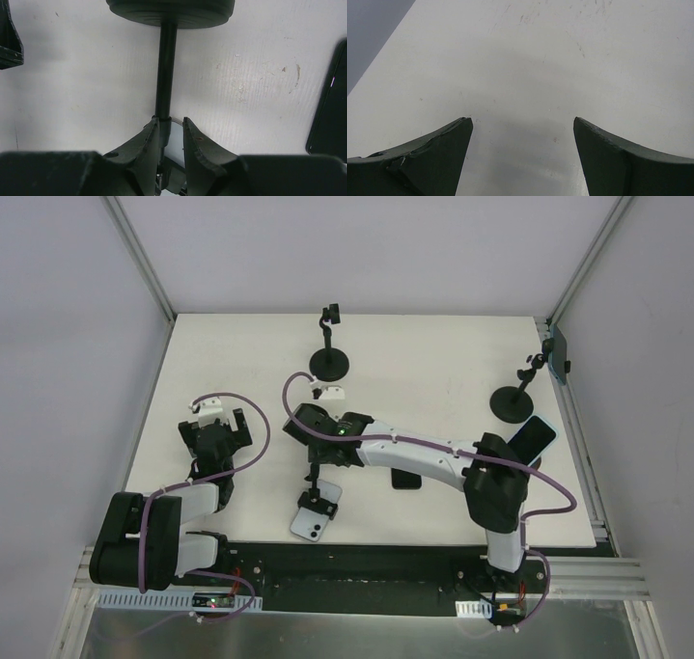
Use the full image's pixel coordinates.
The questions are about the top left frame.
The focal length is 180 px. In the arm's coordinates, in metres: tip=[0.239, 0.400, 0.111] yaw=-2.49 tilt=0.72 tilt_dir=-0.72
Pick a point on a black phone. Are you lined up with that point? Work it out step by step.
Black phone: pixel (330, 110)
Spot straight below the gripper: (180, 99)
Offset right in the image ≈ 0.182 m
Offset up in the image ≈ -0.008 m
Image right, in the arm's axes = (cos(yaw), sin(yaw)) = (cos(-2.49), sin(-2.49)) = (-0.795, -0.606)
Image up, in the arm's axes = (-sin(yaw), cos(yaw)) = (0.606, -0.795)
Move = offset right * image right + offset up * image up = 0.182 * (-0.795, -0.606) + (-0.008) * (0.606, -0.795) = (-0.150, -0.104) m
New position = tip + move = (0.239, 0.400) + (-0.150, -0.104) = (0.089, 0.296) m
Distance to move = sqrt((-0.150)^2 + (-0.104)^2) = 0.183 m
Lined up (within 0.02 m)? 0.183 >= 0.02, so no
